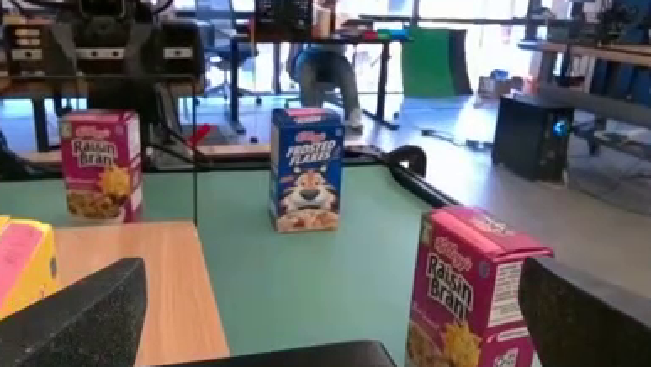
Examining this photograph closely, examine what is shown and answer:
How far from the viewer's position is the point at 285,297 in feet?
1.578

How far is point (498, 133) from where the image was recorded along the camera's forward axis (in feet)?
12.509

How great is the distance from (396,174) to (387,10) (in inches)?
159.44

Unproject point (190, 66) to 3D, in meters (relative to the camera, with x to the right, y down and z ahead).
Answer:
(-0.138, -0.119, 0.557)

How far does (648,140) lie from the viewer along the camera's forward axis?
12.729ft

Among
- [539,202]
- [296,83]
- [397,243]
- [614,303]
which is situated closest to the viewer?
[614,303]

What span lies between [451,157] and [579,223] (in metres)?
1.172

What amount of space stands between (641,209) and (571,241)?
0.916 meters

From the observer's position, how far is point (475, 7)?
485.1 centimetres

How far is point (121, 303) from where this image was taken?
0.301ft

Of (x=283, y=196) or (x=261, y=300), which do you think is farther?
(x=283, y=196)

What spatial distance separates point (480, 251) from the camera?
0.307 meters

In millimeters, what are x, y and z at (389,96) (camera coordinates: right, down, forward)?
(588, -806, 5189)

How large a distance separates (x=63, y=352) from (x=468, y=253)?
269 mm

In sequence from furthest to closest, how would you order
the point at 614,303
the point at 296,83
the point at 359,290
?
1. the point at 296,83
2. the point at 359,290
3. the point at 614,303

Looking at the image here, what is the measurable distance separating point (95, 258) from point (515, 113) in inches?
141.00

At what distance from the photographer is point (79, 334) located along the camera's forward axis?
0.078 meters

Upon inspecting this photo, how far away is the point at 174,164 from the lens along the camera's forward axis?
2.539 feet

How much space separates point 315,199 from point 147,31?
0.247 meters

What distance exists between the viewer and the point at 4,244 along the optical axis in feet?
0.543

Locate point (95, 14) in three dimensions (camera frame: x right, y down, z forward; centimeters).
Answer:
(-22.3, -16.3, 51.9)

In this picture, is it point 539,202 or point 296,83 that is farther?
point 296,83

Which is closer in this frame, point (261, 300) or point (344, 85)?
point (261, 300)
